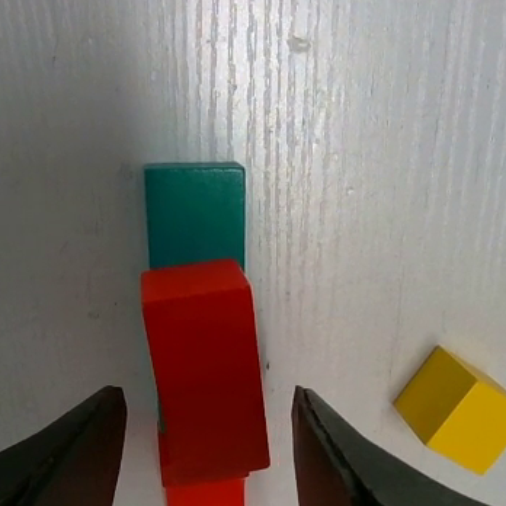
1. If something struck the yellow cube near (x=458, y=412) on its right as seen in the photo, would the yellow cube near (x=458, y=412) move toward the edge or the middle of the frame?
The middle
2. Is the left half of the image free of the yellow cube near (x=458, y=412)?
Yes
